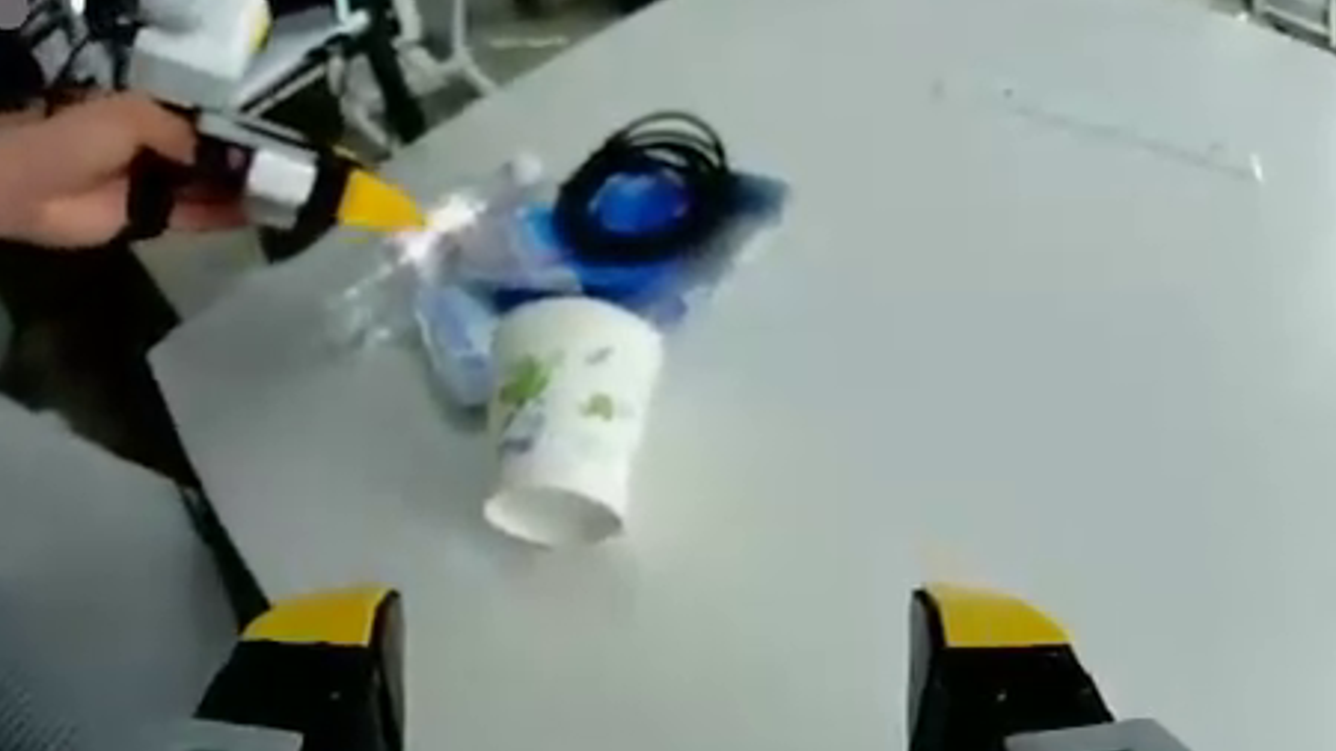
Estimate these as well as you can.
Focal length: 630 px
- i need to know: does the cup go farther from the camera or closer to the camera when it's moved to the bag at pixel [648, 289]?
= farther
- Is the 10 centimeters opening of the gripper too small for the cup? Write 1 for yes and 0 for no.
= 0
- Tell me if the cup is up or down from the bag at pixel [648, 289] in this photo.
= down
